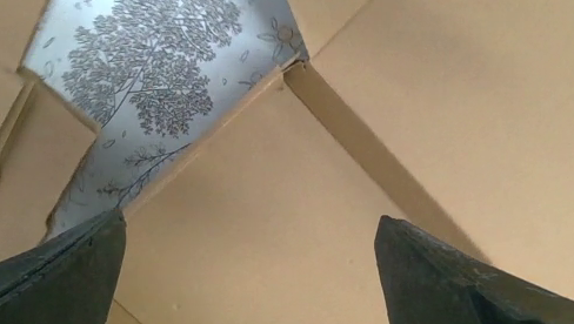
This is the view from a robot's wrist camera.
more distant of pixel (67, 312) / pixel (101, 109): Pixel (101, 109).
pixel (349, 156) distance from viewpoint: 32.7 centimetres.
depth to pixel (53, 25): 29.0 centimetres.
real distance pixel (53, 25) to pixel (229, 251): 17.7 centimetres.
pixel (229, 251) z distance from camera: 33.2 centimetres.
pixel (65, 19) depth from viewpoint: 29.0 centimetres.
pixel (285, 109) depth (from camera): 31.6 centimetres.
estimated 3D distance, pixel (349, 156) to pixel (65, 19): 19.2 centimetres.
